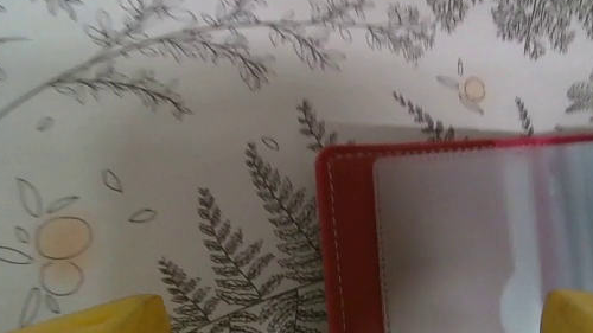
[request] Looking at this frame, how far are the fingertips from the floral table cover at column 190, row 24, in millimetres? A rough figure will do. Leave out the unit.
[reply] 90
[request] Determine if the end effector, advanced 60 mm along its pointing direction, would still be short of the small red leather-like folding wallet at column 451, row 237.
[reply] No.
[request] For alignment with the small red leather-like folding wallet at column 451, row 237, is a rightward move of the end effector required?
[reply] Yes.
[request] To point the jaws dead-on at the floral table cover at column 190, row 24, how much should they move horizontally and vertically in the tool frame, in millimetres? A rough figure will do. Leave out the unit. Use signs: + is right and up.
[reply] (-47, 45)
